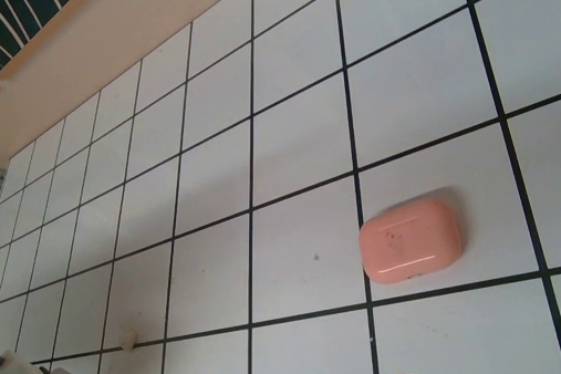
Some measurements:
- How much jaw opening does the pink case at [413, 240] require?
- 2.3 inches
- Tell me how far into the scene the pink case at [413, 240] sits, measured from the camera.
- 10.1 inches
